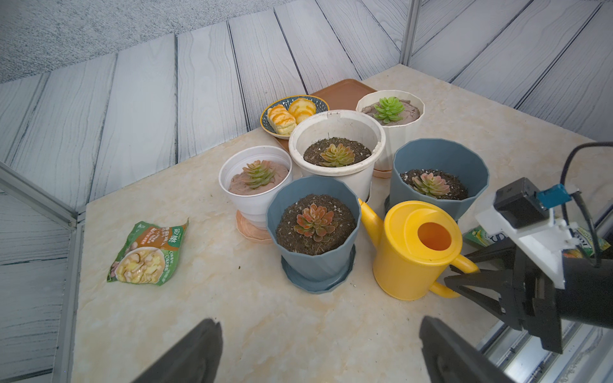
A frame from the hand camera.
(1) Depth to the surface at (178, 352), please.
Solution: 6.9 cm.
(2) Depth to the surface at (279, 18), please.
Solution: 56.6 cm.
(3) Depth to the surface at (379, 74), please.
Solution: 79.8 cm.
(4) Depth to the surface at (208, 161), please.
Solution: 58.9 cm.
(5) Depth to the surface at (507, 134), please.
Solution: 54.8 cm.
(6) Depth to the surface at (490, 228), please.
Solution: 21.1 cm.
